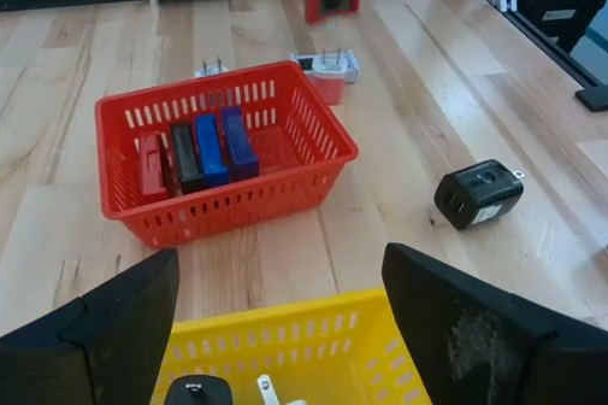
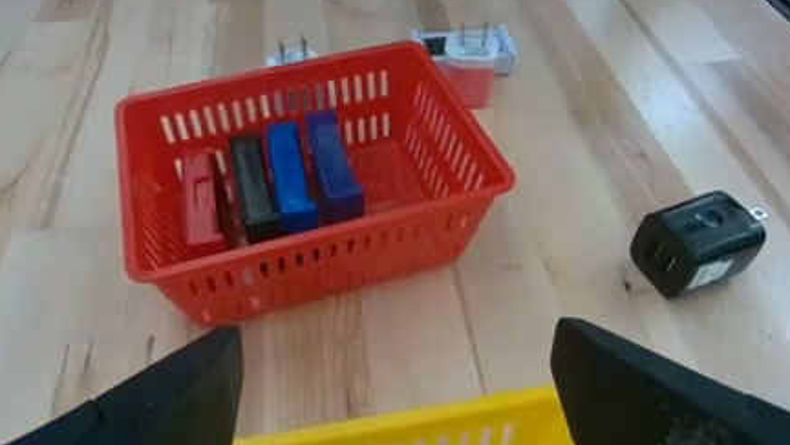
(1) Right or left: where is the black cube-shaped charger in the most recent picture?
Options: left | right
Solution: right
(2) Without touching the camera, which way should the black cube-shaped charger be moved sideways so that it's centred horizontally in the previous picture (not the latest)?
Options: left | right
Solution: left
